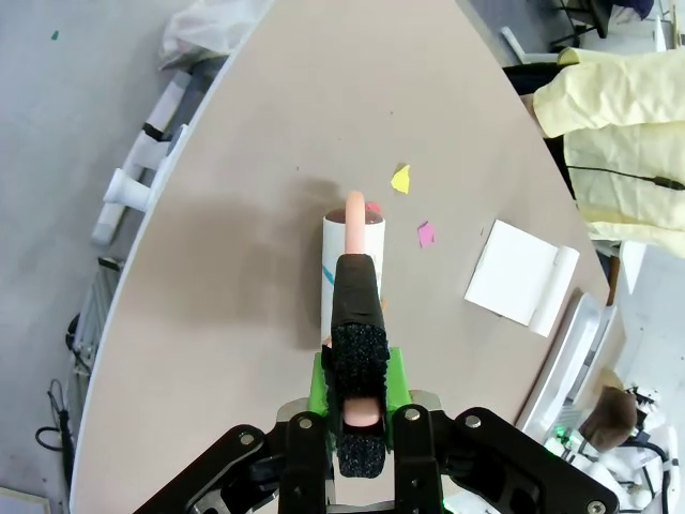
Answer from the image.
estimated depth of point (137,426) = 23.4cm
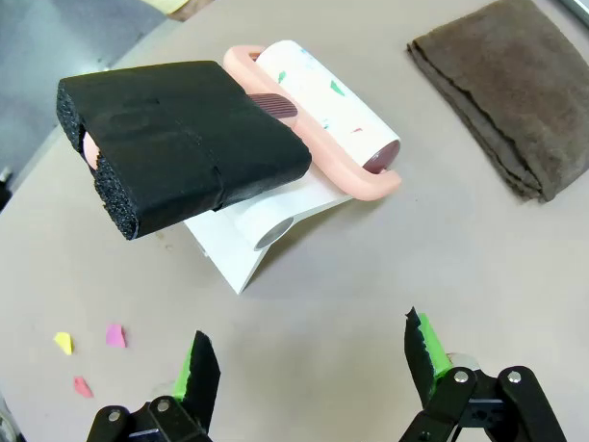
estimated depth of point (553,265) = 21.2cm
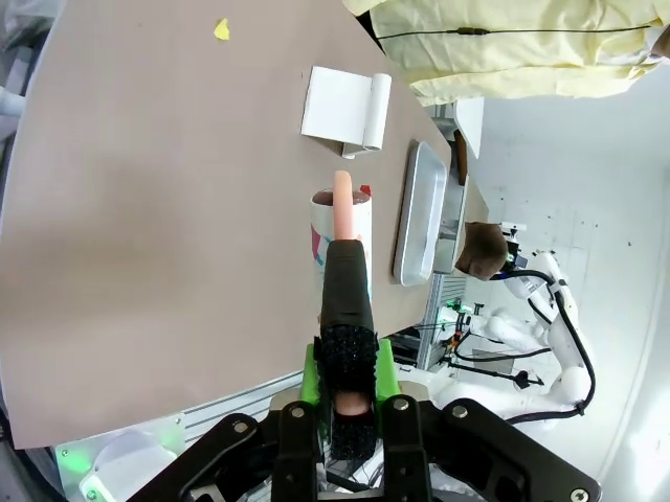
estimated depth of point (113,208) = 27.8cm
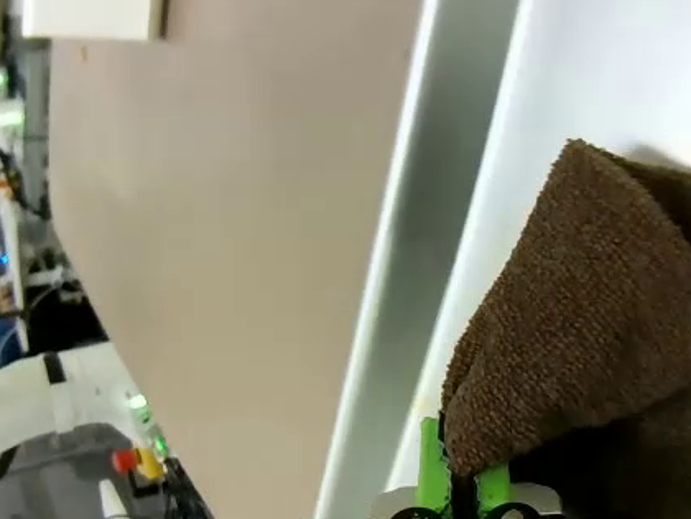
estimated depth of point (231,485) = 40.1cm
